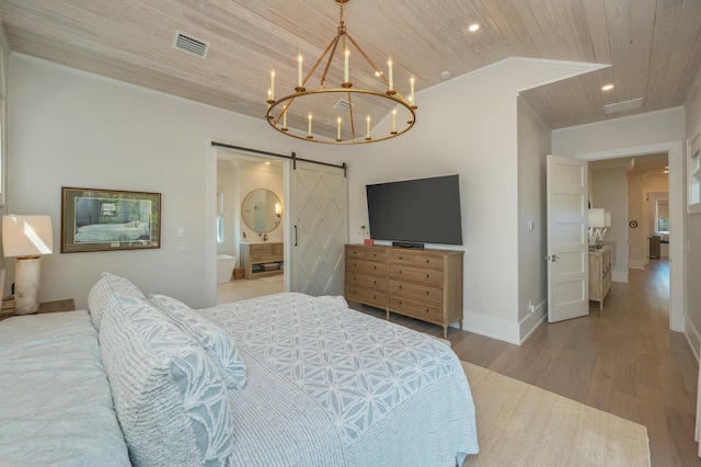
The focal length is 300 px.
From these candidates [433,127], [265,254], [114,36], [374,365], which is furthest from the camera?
[265,254]

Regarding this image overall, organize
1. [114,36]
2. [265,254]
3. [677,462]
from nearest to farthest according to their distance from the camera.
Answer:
1. [677,462]
2. [114,36]
3. [265,254]

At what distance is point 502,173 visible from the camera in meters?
3.51

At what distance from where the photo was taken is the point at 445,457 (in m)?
1.46

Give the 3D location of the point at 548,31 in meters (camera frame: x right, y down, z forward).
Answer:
(1.69, -1.72, 2.58)

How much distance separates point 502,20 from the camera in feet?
8.35

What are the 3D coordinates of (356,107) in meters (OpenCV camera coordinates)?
(0.09, -1.80, 4.35)

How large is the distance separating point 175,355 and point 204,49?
9.73ft

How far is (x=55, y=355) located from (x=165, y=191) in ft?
8.54

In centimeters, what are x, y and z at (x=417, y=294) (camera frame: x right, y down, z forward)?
(86, 78, 387)

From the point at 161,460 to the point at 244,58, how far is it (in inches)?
129

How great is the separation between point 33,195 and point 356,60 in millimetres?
3359

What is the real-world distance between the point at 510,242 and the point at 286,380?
3.05 meters

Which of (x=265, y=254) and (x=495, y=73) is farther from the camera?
(x=265, y=254)

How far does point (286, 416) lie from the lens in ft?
3.65

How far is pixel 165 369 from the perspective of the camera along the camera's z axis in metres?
0.85

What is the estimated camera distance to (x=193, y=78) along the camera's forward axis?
3.12m

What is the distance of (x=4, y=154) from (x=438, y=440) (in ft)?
12.5

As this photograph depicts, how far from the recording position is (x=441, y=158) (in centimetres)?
405

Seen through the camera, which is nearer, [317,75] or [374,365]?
[374,365]

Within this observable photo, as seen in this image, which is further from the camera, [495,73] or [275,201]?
[275,201]

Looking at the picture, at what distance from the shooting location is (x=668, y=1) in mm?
1947

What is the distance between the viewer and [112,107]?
313 centimetres
